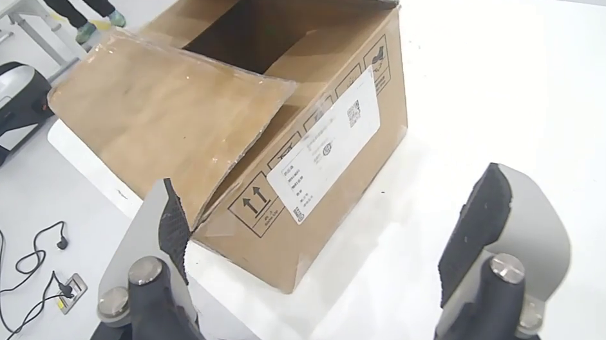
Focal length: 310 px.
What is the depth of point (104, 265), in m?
1.14
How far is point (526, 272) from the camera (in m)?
0.08
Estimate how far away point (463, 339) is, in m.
0.07
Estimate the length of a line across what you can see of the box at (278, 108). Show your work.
True span ~ 30.4 cm
Edge pixels: (155, 19), (373, 177)
Apparent span = sqrt((373 - 155)**2 + (177 - 19)**2) = 269 px
